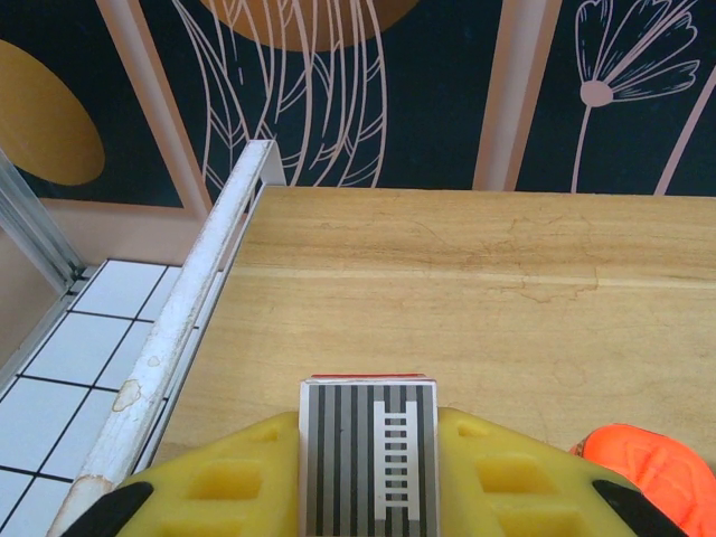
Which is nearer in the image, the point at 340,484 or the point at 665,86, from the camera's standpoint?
the point at 340,484

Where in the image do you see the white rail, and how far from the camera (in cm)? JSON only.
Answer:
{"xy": [185, 324], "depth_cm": 12.7}

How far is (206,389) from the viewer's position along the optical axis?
14.0cm

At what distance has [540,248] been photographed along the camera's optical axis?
174 mm

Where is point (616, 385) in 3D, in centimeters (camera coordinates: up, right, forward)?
(-3.4, 7.9, 13.4)

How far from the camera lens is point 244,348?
0.491 ft

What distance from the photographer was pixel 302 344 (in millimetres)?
150

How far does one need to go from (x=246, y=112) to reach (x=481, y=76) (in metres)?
0.229

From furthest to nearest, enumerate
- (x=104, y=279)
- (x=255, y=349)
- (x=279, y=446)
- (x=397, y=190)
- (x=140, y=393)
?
1. (x=104, y=279)
2. (x=397, y=190)
3. (x=255, y=349)
4. (x=140, y=393)
5. (x=279, y=446)

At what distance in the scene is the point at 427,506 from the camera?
0.077 metres

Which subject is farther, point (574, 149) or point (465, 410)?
point (574, 149)

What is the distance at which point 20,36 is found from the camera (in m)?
0.425

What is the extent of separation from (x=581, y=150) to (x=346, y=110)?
0.740ft

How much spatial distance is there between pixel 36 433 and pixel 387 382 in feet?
1.846

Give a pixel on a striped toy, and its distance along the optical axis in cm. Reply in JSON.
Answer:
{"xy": [368, 430], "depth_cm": 7.9}

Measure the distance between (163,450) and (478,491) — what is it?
0.101 meters

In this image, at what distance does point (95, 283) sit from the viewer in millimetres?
633

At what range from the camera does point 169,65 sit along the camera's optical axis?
1.381 ft

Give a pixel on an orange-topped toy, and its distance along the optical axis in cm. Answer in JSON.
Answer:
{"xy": [638, 459], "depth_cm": 8.5}

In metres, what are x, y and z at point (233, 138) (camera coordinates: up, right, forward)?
(0.144, -0.133, 0.470)
